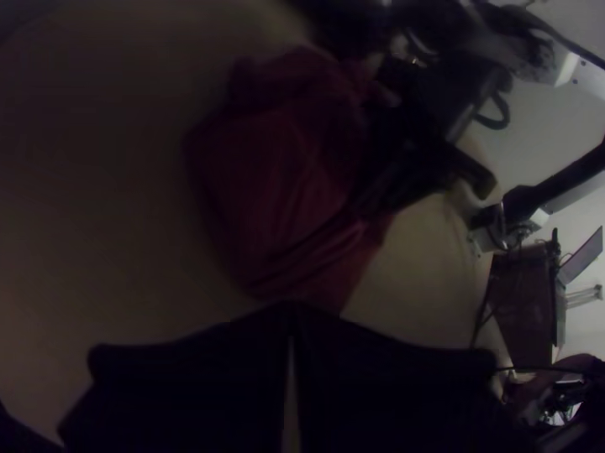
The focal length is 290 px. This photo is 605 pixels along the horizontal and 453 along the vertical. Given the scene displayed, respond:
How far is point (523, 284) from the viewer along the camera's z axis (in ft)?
2.411

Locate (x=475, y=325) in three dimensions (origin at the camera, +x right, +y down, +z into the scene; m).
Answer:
(0.304, 0.171, 0.421)

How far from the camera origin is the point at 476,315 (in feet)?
1.407

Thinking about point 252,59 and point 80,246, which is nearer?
point 80,246

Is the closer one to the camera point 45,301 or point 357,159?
point 45,301

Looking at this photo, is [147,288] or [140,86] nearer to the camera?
[147,288]

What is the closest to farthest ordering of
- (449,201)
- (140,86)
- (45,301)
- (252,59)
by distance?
(45,301)
(140,86)
(252,59)
(449,201)

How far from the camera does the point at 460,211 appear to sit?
18.45 inches

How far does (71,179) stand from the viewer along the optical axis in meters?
0.179

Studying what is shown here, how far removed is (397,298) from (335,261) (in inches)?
5.15

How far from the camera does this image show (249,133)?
0.226 m

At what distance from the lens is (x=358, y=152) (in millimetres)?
292

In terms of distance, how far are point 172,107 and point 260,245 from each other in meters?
0.160

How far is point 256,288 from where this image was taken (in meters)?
0.224

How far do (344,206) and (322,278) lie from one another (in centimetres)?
7.2

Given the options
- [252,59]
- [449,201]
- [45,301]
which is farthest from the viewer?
[449,201]

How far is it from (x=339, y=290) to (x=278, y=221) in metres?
0.082

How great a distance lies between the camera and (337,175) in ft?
0.891

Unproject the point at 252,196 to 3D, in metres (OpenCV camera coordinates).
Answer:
(-0.039, -0.024, 0.226)

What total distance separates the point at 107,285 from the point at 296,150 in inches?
7.49

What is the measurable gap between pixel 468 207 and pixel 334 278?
15.34 inches

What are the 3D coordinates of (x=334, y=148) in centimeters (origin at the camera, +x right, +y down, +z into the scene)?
(3.1, -7.7, 27.7)

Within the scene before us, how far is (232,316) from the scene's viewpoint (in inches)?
8.88
